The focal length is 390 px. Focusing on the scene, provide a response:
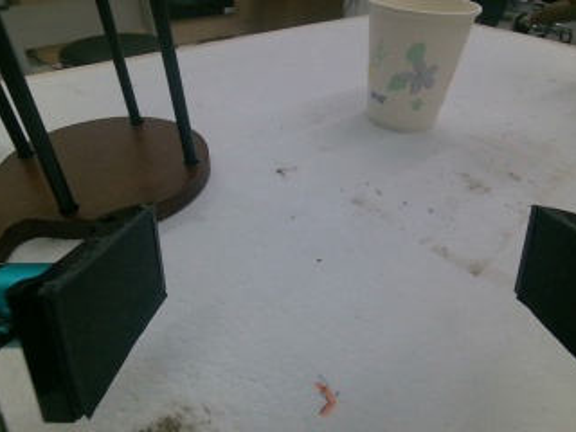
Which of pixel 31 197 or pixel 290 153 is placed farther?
pixel 290 153

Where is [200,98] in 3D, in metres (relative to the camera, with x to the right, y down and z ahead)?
(-0.070, -0.095, 0.318)

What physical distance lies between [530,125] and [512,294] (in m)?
0.199

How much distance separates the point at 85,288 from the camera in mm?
68

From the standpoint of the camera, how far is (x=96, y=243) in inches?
2.96

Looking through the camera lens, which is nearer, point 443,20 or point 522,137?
point 443,20

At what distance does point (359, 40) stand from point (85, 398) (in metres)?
0.498

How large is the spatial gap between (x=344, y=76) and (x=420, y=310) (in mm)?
277

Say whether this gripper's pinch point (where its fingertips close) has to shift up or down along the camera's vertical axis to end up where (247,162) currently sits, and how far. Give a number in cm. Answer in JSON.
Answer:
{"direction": "up", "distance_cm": 4.0}

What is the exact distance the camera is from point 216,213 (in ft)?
0.661

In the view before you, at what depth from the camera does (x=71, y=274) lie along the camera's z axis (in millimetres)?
65

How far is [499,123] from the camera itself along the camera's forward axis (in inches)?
11.88

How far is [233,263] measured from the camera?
17.4 centimetres

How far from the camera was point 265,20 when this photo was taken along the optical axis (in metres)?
2.581

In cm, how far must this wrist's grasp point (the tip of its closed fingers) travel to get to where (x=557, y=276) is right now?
5.4

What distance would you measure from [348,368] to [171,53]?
0.152m

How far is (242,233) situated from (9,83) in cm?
10.6

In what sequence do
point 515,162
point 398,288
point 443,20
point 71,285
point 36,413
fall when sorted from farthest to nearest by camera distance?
point 515,162, point 443,20, point 398,288, point 36,413, point 71,285

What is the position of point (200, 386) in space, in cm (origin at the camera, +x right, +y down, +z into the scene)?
(-2.9, 5.6, 13.0)

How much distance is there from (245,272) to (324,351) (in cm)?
4.9

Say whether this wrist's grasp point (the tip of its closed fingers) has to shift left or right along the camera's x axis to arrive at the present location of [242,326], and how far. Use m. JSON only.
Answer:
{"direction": "left", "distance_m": 0.032}

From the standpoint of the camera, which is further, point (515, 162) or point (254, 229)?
point (515, 162)

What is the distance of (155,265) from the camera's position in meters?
0.096

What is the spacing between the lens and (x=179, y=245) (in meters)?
0.182

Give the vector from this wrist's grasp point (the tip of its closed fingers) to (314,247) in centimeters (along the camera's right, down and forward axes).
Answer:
(-0.2, 0.7, 7.0)

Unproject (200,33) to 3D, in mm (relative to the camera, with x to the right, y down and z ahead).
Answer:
(-530, -1115, 2400)

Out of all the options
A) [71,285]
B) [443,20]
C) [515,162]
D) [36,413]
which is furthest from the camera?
[515,162]
